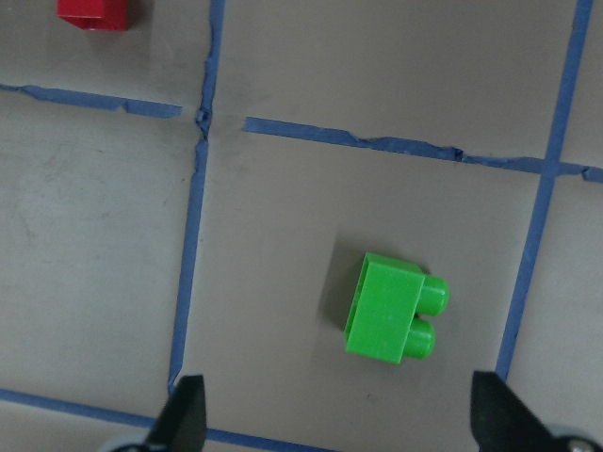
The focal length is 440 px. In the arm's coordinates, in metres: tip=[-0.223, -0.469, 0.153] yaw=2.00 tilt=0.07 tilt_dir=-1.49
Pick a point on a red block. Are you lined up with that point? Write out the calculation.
Red block: at (89, 14)
Spot straight below the gripper: (335, 286)
Error right in the image: about -0.150 m
Error up in the image: about 0.182 m
Image right, in the arm's axes = (cos(yaw), sin(yaw)) = (cos(2.00), sin(2.00)) = (-0.416, 0.909)
Image up, in the arm's axes = (-sin(yaw), cos(yaw)) = (-0.909, -0.416)
Move = error right * image right + error up * image up = -0.150 * (-0.416, 0.909) + 0.182 * (-0.909, -0.416) = (-0.103, -0.212) m
Goal = tip + move = (-0.223, -0.469) + (-0.103, -0.212) = (-0.326, -0.681) m
Length of the move = sqrt((-0.103)^2 + (-0.212)^2) = 0.236 m
Lined up (within 0.02 m)? 0.236 >= 0.02, so no
